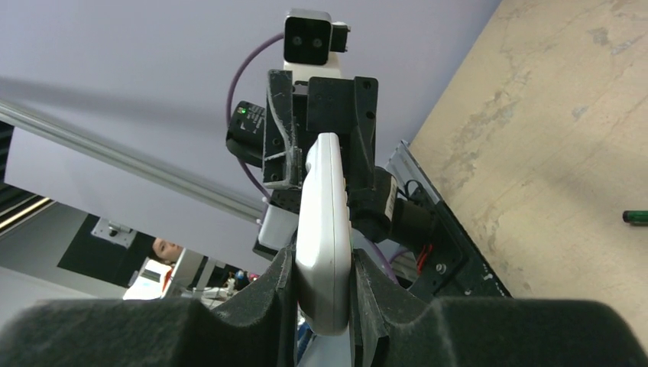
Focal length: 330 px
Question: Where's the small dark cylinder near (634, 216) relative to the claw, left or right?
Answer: Right

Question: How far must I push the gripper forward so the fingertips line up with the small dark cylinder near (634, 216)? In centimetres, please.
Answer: 7.0 centimetres

